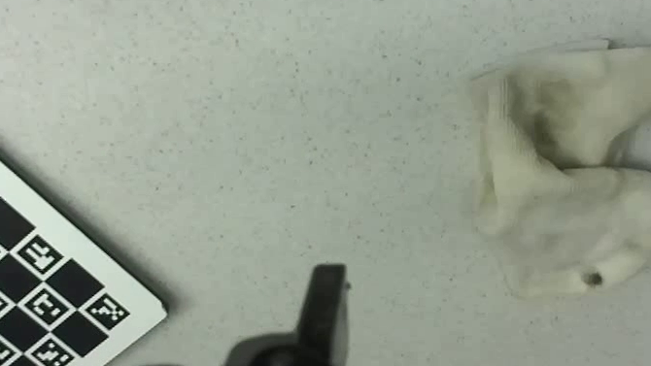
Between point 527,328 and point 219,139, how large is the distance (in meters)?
0.274

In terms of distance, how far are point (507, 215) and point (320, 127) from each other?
137 millimetres

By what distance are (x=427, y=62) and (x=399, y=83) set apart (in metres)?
0.022

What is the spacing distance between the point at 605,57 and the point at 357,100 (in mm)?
159

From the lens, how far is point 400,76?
1.510 feet

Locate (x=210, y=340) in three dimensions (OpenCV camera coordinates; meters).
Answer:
(-0.089, 0.123, 0.566)

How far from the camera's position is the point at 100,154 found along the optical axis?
502mm

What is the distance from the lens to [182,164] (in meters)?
0.501

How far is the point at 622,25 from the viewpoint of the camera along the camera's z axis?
1.421 ft

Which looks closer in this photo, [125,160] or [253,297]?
[125,160]

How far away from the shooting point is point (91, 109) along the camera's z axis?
0.487 metres

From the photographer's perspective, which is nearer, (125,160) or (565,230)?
(565,230)

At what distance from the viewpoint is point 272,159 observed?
0.494 metres

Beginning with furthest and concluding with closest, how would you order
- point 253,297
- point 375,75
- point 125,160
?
point 253,297 > point 125,160 > point 375,75

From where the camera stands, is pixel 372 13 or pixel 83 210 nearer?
pixel 372 13

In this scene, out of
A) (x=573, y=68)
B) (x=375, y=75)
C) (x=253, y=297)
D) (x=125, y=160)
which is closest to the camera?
(x=573, y=68)

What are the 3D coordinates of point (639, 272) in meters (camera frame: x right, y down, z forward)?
(0.235, 0.067, 0.511)

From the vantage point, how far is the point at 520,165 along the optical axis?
1.374ft

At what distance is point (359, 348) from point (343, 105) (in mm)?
203

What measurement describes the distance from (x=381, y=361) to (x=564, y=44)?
0.283 metres

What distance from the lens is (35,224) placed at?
1.691 feet

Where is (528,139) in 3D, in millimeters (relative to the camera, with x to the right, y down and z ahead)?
(123, -27, 422)

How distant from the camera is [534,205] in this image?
1.422ft
